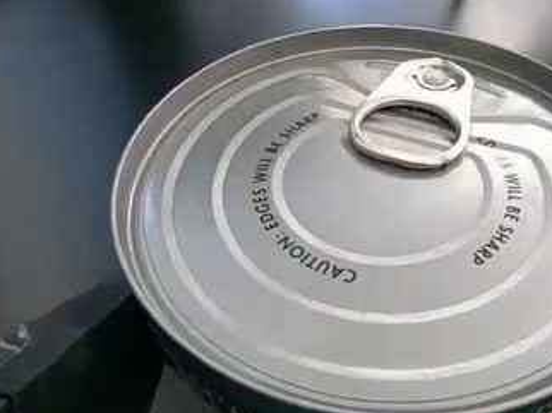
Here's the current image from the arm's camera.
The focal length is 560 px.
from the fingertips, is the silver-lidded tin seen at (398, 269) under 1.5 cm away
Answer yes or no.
No
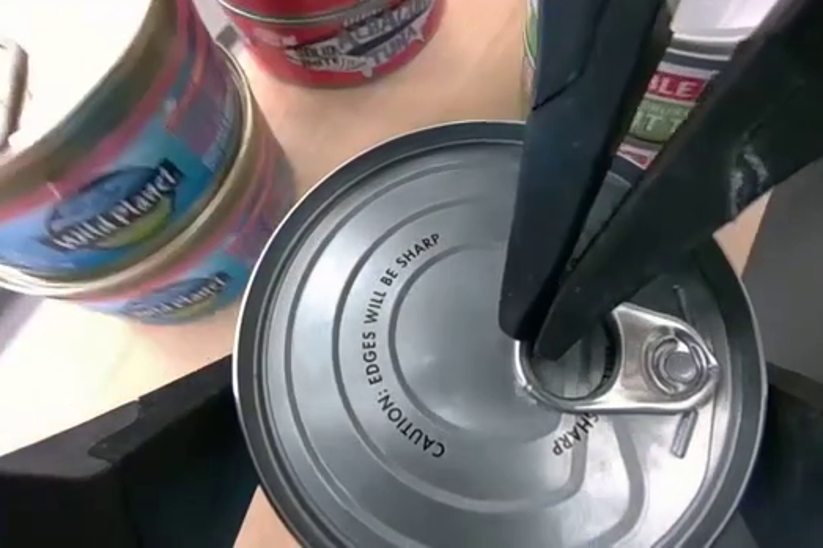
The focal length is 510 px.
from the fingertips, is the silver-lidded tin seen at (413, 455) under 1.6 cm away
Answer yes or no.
No
